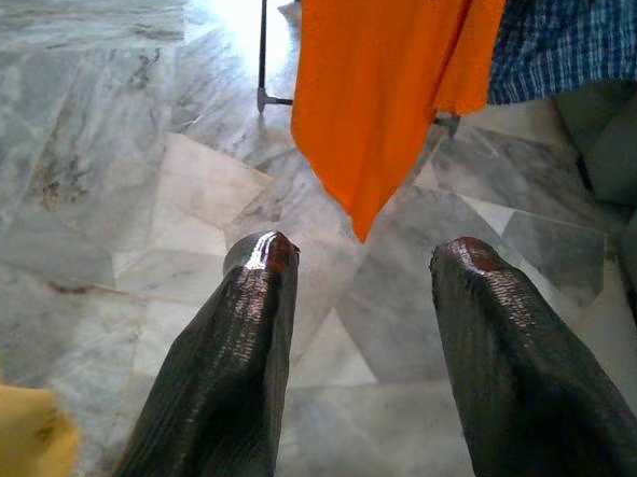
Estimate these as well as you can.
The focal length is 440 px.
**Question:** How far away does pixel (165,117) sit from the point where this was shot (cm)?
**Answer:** 120.7 centimetres.

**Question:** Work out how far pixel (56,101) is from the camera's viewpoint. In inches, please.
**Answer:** 47.8 inches.

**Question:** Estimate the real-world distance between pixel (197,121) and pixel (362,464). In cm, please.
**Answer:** 95.0 centimetres.

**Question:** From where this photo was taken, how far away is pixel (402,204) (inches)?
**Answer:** 42.5 inches.

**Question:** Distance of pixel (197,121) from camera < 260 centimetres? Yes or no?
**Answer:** Yes.

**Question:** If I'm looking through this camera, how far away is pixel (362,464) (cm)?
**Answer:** 73.7 centimetres.

